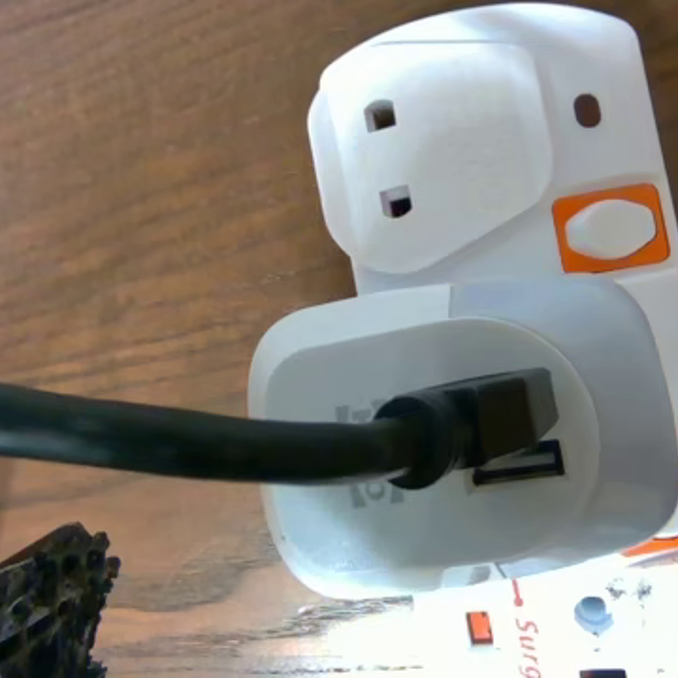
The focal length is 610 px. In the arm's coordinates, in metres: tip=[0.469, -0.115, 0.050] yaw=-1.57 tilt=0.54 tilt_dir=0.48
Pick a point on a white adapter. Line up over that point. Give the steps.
White adapter: pixel (373, 539)
Spot straight below the gripper: (381, 560)
Offset right in the picture ≈ -0.001 m
Offset up in the picture ≈ 0.003 m
Picture right, in the arm's axes = (cos(yaw), sin(yaw)) = (cos(-1.57), sin(-1.57)) = (0.001, -1.000)
Picture up, in the arm's axes = (-sin(yaw), cos(yaw)) = (1.000, 0.001)
Move = offset right × picture right + offset up × picture up = -0.001 × (0.001, -1.000) + 0.003 × (1.000, 0.001) = (0.003, 0.001) m
New position = tip + move = (0.469, -0.115) + (0.003, 0.001) = (0.472, -0.114) m
Distance to move = √(0.003² + 0.001²) = 0.003 m
Lined up to begin with (within 0.02 m)? 0.003 < 0.02, so yes
